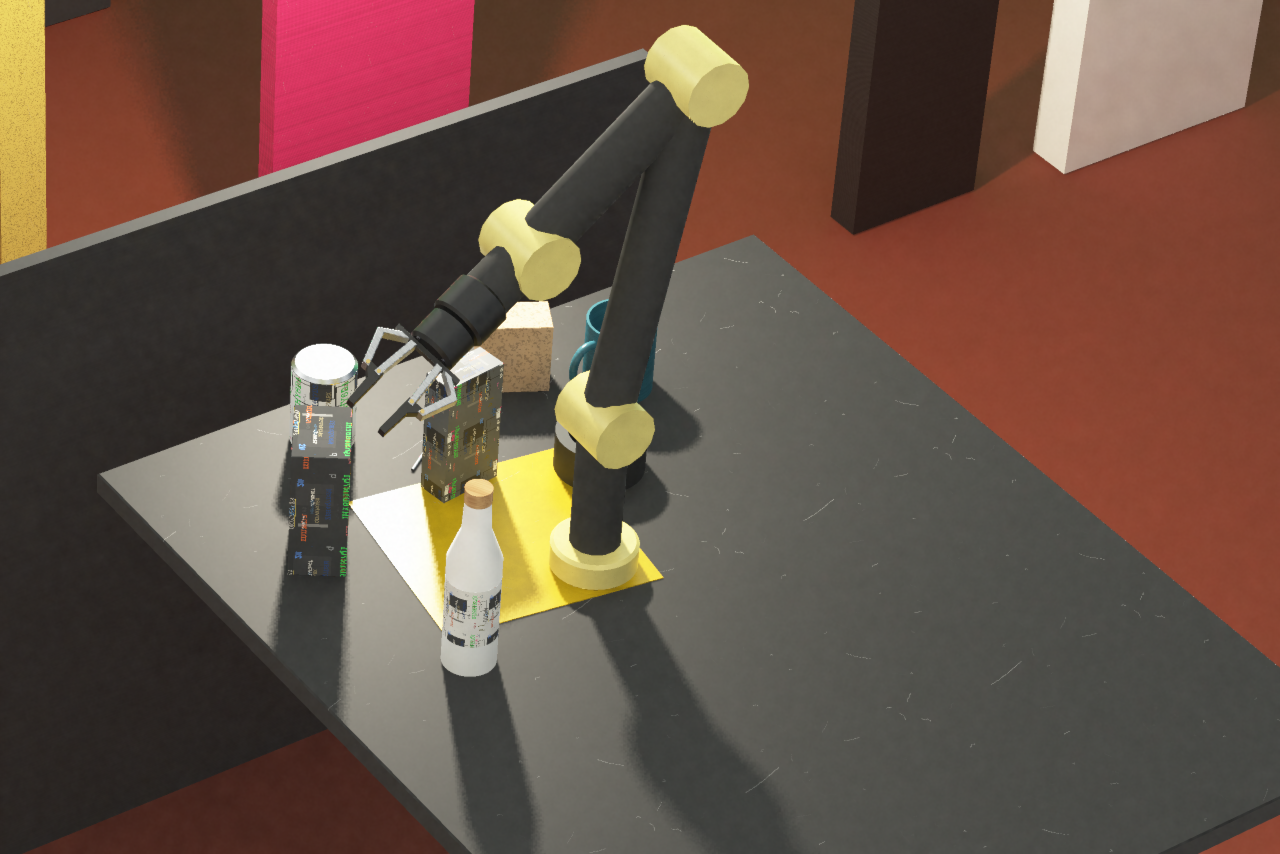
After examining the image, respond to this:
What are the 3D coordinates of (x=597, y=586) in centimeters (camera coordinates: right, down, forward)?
(-4.6, 17.3, 514.1)

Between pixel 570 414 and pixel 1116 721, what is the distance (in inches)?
26.23

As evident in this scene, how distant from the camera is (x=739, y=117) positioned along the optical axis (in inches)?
288.02

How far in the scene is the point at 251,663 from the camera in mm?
5950

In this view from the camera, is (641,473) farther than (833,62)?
No

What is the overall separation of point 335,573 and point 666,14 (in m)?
2.564

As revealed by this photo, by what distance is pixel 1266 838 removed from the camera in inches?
238.71

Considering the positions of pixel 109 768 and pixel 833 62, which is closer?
pixel 109 768

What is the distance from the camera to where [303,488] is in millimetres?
5065

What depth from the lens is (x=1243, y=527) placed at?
6.578 meters

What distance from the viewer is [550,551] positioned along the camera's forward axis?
5.160 metres

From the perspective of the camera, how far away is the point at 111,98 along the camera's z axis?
7238 mm

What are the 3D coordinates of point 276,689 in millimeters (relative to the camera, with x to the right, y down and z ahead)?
(-461, 333, 6005)

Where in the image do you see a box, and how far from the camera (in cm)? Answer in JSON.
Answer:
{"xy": [524, 347], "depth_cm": 539.0}

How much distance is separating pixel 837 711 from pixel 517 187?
3.370 feet

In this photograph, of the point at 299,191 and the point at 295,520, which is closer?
the point at 295,520

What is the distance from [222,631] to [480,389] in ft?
2.704

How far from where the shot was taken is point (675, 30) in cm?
485.3
